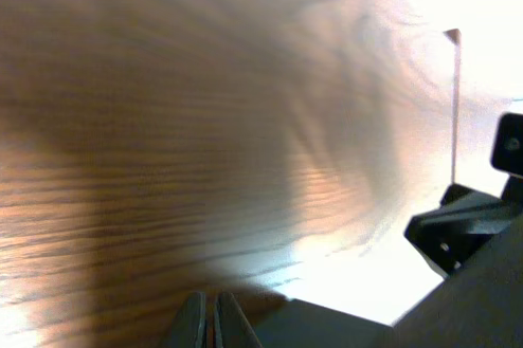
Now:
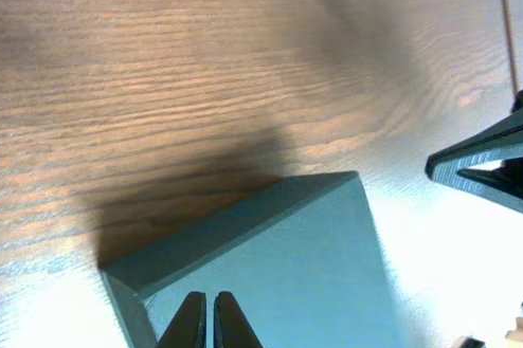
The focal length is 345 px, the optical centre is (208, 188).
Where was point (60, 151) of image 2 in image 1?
[50, 274]
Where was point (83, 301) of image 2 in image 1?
out of view
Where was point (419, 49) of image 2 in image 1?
[403, 163]
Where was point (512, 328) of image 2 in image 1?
out of view
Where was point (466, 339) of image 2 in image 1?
out of view
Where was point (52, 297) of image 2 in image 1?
out of view
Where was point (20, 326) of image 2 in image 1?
out of view
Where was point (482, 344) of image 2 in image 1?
out of view
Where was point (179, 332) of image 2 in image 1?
on the gripper
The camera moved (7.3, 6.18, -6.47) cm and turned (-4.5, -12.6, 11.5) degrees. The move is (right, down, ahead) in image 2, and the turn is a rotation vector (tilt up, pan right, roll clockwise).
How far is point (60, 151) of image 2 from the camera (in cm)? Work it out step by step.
In image 1: (50, 274)
Lens distortion: small
Corrected for the turn = (50, 274) rotated by (4.5, 12.6, -11.5) degrees = (152, 261)
Parallax in y = 261 - 151 = 110 px
Pixels from centre = 261 - 188 = 73 px
Depth = (focal length × move down - pixels from centre × move ahead) / parallax = (345 × 6.18 - 73 × (-6.47)) / 110 = (2132.1 - (-472.31)) / 110 = 2604.41 / 110 = 23.7 cm
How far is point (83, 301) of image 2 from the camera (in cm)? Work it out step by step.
In image 1: out of view, so can't triangulate
Estimated depth ≈ 24.1 cm
